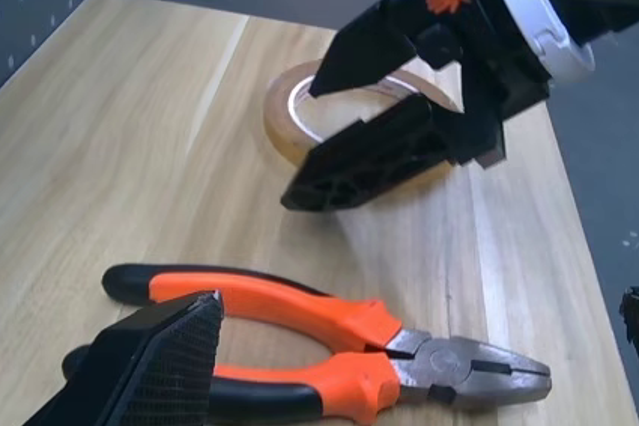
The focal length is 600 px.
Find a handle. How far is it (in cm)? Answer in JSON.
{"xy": [345, 325], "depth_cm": 21.5}
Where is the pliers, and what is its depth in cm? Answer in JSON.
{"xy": [382, 365], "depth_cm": 20.3}
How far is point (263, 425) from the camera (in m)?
0.20
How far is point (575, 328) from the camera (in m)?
0.25
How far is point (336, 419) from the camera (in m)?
0.20
